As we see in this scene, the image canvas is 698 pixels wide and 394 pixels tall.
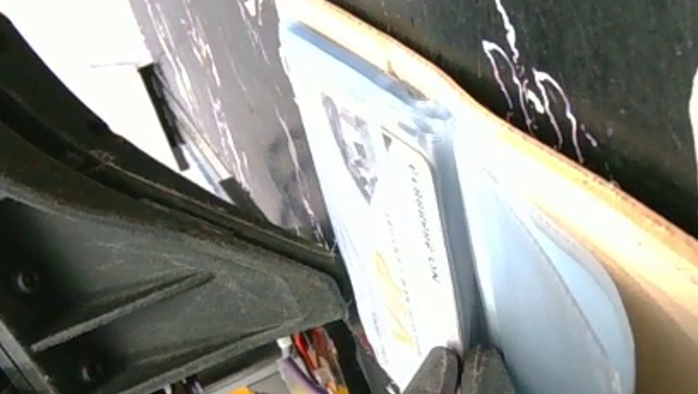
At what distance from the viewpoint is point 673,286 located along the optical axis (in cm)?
7.9

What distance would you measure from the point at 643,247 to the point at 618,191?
1.0 centimetres

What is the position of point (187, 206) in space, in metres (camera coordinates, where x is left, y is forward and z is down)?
(0.041, 0.208, 0.003)

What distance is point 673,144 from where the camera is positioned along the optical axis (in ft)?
0.256

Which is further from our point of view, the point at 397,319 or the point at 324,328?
the point at 324,328

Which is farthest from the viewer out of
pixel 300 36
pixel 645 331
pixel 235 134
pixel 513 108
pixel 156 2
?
pixel 156 2

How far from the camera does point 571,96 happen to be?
3.68 inches

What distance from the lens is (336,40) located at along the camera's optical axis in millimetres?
171

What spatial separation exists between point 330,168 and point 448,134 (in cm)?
6.5

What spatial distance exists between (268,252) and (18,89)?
0.250 ft

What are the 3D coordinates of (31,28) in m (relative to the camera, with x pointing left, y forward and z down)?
(0.228, 0.621, -0.122)

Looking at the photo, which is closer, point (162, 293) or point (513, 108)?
point (513, 108)

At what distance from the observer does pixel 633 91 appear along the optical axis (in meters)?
0.081

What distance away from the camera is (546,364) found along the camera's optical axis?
0.112m

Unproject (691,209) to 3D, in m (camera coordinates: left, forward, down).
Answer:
(-0.038, 0.078, 0.001)

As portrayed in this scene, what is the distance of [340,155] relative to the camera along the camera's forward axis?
0.175 metres

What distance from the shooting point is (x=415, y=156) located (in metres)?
0.132

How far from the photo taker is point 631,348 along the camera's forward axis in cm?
8.7

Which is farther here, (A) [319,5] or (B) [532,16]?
(A) [319,5]

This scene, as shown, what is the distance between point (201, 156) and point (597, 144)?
505 mm

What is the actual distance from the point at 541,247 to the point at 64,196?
0.131 m

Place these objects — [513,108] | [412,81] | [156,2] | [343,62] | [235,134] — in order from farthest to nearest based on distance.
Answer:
[156,2] > [235,134] > [343,62] > [412,81] > [513,108]
